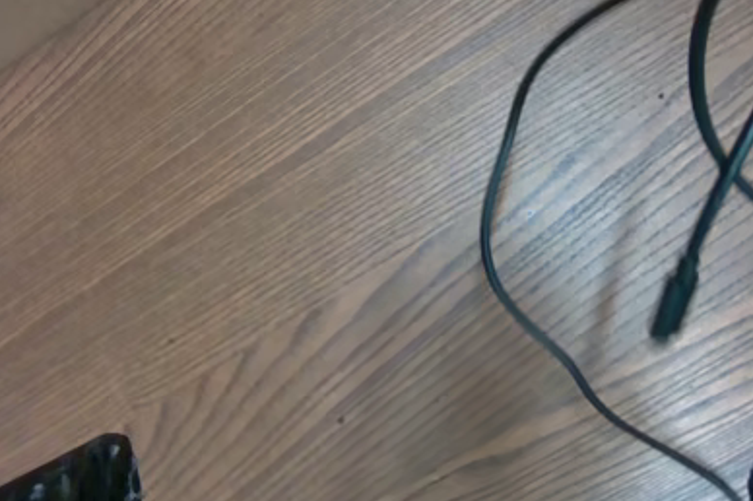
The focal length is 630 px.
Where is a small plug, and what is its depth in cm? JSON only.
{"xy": [680, 284], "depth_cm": 35.7}
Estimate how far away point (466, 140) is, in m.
0.381
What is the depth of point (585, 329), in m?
0.363
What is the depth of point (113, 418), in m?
0.403
